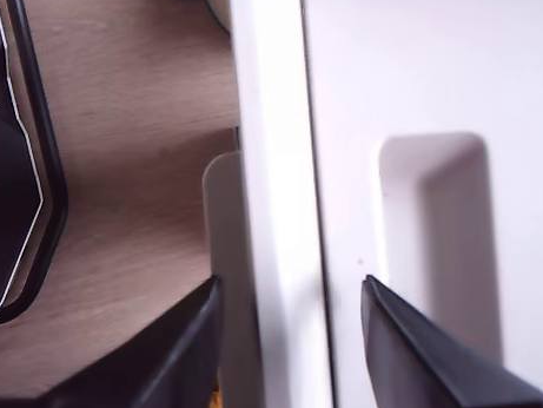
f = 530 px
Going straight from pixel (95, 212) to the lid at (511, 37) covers 28.3 inches.
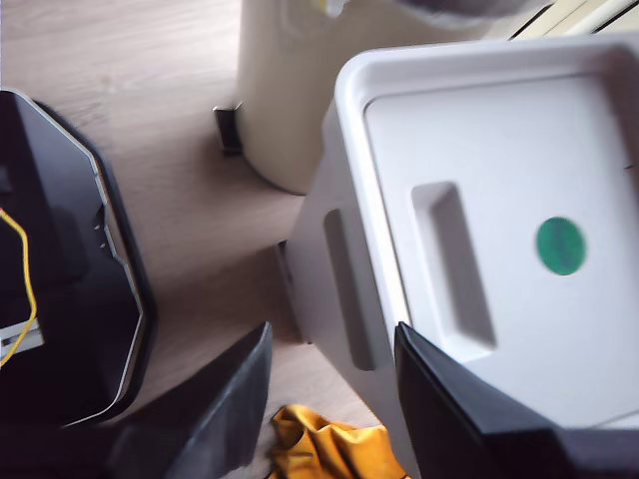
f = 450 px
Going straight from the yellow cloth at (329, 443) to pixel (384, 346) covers 28.5 inches.
